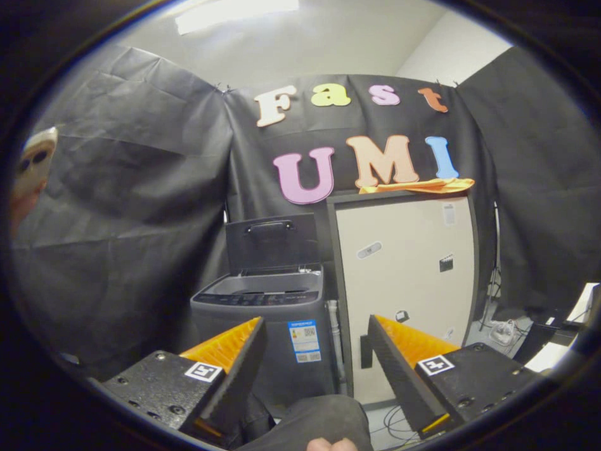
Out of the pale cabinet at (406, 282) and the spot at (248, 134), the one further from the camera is the spot at (248, 134).
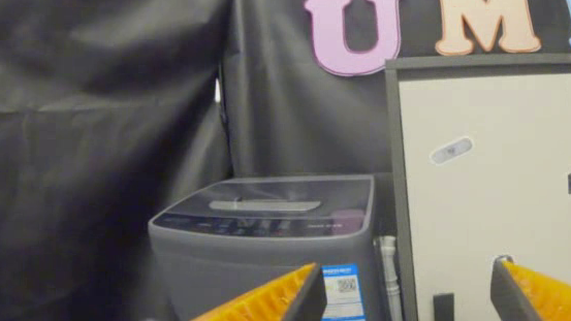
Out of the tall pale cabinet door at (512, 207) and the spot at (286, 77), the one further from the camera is the spot at (286, 77).
